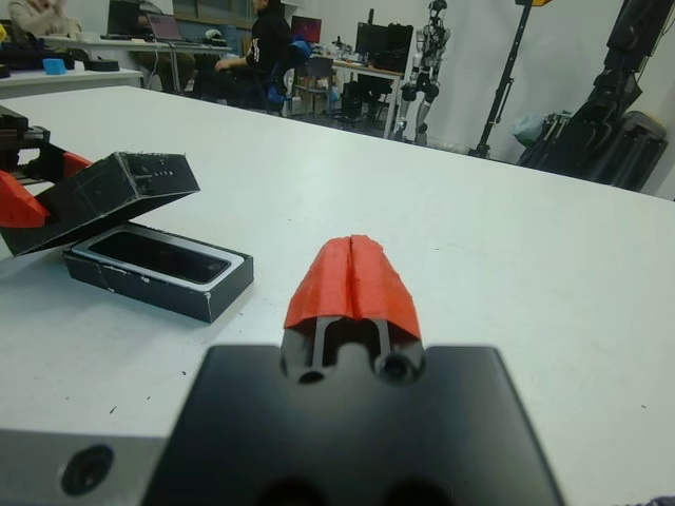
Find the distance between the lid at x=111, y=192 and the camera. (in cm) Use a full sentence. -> The lid at x=111, y=192 sits 17.3 cm from the camera.
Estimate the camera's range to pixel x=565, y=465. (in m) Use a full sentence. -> The camera sees pixel x=565, y=465 at a depth of 0.146 m.
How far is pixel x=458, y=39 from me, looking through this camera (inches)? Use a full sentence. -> The range from the camera to pixel x=458, y=39 is 105.0 in.
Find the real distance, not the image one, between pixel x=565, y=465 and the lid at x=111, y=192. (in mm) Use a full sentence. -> Pixel x=565, y=465 and the lid at x=111, y=192 are 271 mm apart.
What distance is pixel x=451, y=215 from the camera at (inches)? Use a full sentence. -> The z-distance from the camera to pixel x=451, y=215 is 14.4 in.
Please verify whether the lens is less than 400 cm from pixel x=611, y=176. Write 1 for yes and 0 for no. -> 1
